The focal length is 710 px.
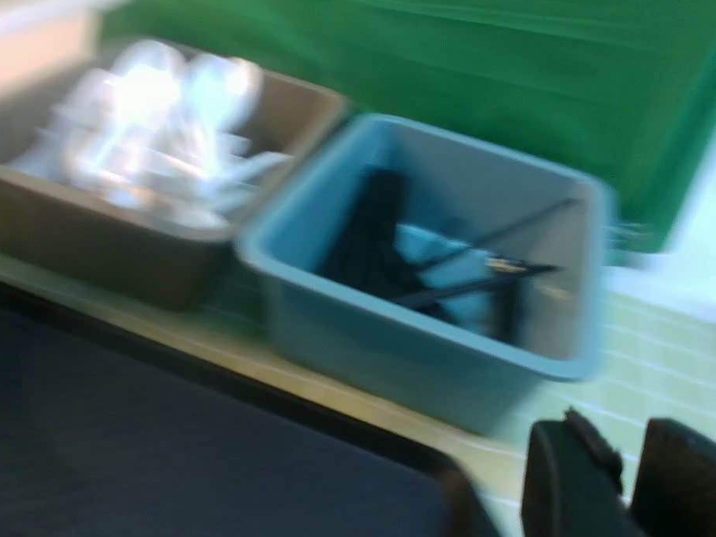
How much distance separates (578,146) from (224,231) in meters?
0.353

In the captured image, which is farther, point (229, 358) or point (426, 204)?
point (426, 204)

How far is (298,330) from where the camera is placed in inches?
17.96

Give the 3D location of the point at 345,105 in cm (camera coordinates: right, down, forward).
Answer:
(-1.2, -14.6, 63.7)

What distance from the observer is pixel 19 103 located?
539 mm

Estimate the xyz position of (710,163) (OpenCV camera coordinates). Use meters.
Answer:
(0.477, -0.141, 0.973)

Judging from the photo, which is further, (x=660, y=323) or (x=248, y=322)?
(x=660, y=323)

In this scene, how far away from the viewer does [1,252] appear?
524 mm

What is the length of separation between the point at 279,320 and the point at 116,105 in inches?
8.28

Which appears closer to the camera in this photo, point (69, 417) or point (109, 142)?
point (69, 417)

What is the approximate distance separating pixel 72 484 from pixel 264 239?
0.585 feet

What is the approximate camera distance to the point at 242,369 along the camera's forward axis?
0.473 meters

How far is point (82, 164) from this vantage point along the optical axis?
1.516ft

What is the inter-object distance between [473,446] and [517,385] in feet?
0.212

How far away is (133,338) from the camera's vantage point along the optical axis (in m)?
0.457

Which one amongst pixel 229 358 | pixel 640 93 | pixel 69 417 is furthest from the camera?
pixel 640 93

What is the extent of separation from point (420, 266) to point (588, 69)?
222mm

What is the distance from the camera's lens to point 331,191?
0.564 m

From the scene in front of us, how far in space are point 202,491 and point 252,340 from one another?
0.135m

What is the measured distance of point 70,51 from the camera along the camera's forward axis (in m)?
0.624

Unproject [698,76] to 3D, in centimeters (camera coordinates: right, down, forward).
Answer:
(27.5, -15.5, 58.4)

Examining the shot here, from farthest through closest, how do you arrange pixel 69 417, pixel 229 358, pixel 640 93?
1. pixel 640 93
2. pixel 229 358
3. pixel 69 417

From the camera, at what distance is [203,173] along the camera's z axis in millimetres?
470
